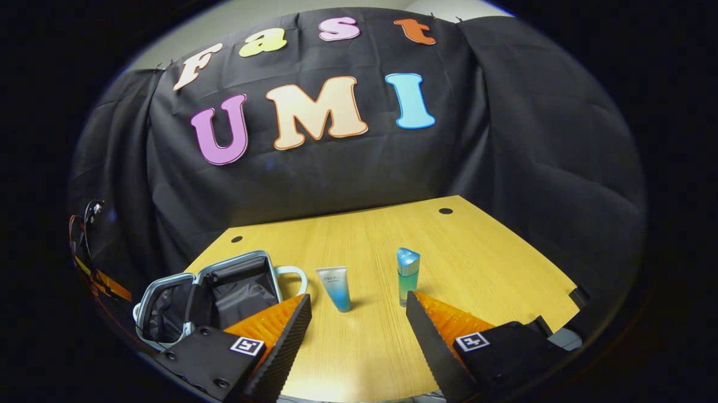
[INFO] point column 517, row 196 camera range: 28.6in
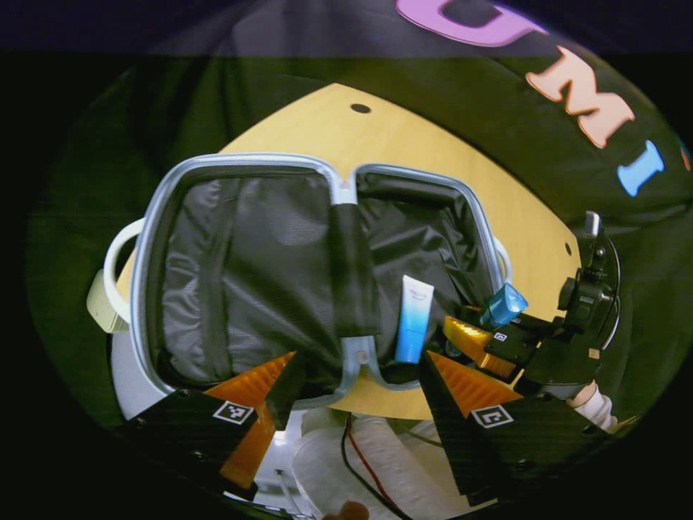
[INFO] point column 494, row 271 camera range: 11.4in
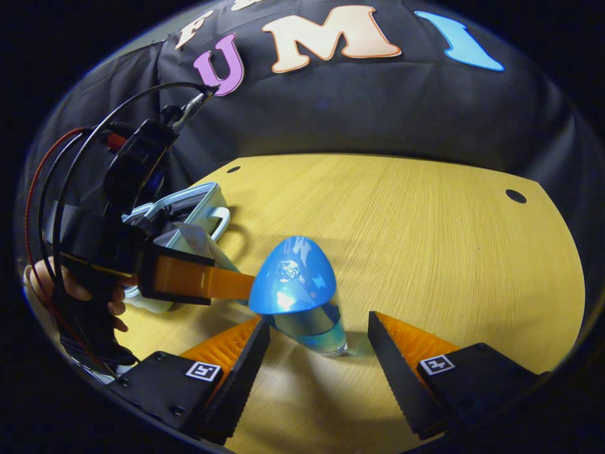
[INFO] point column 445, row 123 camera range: 14.5in
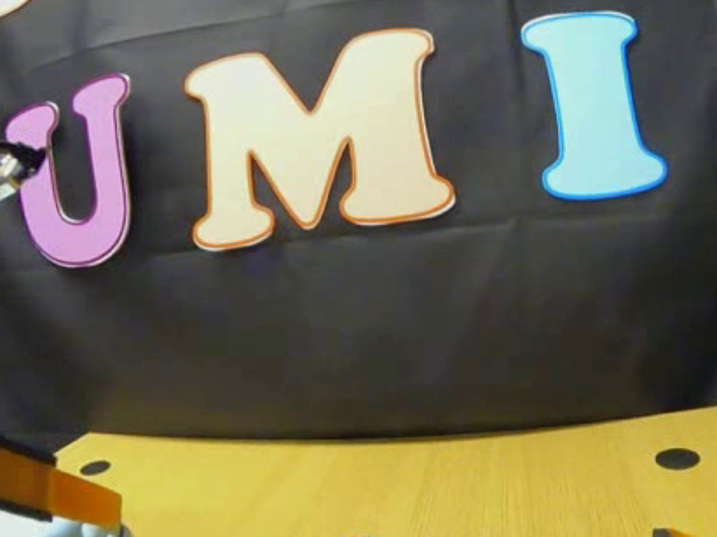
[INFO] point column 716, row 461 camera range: 21.3in
